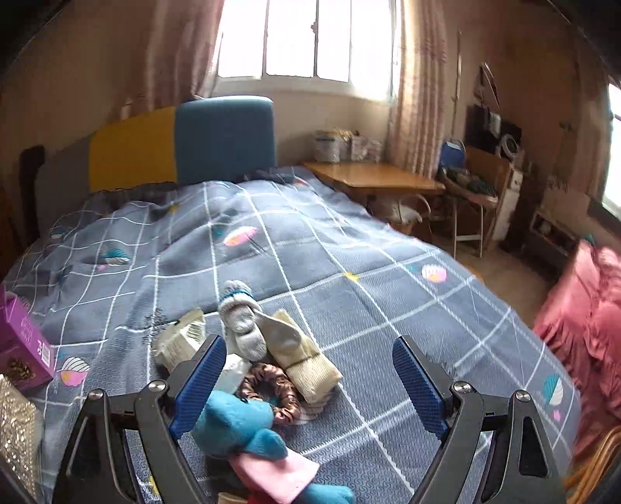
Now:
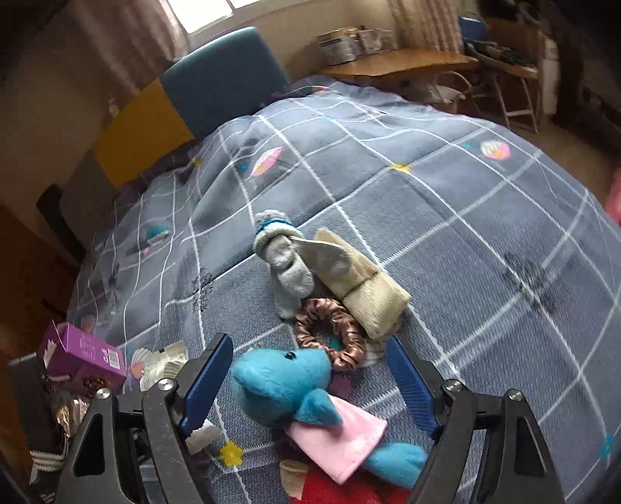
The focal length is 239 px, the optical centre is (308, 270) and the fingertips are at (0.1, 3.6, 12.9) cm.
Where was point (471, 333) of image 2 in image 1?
[388, 410]
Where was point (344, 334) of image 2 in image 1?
[284, 396]
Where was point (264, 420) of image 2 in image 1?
[216, 449]
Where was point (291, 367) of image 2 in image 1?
[247, 408]
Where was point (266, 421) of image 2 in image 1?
[218, 450]
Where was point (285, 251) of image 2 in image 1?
[246, 319]
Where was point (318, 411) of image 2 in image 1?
[270, 443]
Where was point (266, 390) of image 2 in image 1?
[230, 420]
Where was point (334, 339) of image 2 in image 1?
[273, 399]
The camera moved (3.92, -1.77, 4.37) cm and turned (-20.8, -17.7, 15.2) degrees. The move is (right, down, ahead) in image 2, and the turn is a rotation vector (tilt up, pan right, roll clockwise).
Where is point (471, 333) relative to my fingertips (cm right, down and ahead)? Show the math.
In image 1: (388, 410)
Lens distortion: too large to triangulate
Depth ≈ 15.7 cm
Right of the camera ≈ 13.3 cm
Down from the camera ≈ 5.2 cm
From the fingertips = (right, down, depth) − fingertips = (13.3, 5.2, 15.7) − (0.1, 3.6, 12.9) = (13.2, 1.6, 2.8) cm
Would closing now pinch that exact spot? no
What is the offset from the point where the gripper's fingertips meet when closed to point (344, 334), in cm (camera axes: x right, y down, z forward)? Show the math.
In image 1: (284, 396)
Lens distortion: too large to triangulate
Depth ≈ 18.7 cm
Right of the camera ≈ 2.9 cm
Down from the camera ≈ 5.2 cm
From the fingertips = (right, down, depth) − fingertips = (2.9, 5.2, 18.7) − (0.1, 3.6, 12.9) = (2.8, 1.6, 5.8) cm
Would closing now pinch that exact spot? no
